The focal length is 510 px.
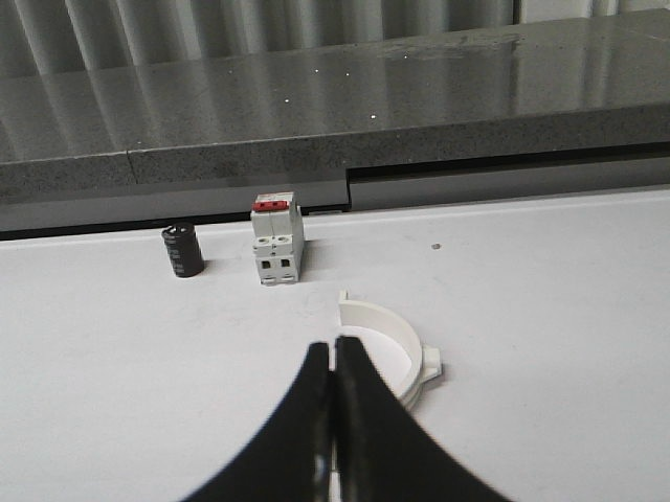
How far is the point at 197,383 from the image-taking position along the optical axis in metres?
0.37

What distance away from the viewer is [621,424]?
29.8 centimetres

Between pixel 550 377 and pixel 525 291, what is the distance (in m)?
0.10

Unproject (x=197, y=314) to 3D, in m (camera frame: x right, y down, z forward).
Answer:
(-0.115, 0.065, 0.444)

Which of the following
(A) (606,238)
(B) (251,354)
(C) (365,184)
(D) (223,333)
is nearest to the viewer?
(B) (251,354)

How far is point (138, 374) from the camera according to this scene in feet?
1.26

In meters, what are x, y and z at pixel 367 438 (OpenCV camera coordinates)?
(0.005, 0.029, 0.075)

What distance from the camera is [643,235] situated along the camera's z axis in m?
0.47

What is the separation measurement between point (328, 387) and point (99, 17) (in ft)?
4.00

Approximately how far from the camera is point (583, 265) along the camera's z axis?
0.44 m

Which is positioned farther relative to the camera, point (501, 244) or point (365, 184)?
point (365, 184)

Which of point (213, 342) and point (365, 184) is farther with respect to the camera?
point (365, 184)

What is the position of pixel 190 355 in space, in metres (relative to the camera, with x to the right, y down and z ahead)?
(-0.109, 0.089, 0.398)

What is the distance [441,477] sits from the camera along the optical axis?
6.4cm

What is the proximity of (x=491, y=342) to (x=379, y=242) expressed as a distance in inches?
6.88

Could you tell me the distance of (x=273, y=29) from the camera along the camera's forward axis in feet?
3.59

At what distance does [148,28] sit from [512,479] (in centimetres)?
110.5

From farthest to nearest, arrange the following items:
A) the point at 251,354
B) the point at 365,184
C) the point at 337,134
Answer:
1. the point at 365,184
2. the point at 337,134
3. the point at 251,354

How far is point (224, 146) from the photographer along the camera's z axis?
541 millimetres

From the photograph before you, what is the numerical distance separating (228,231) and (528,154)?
13.06 inches

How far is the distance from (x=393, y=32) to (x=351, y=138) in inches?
25.29

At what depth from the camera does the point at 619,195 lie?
54.4 cm

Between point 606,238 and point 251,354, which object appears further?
point 606,238
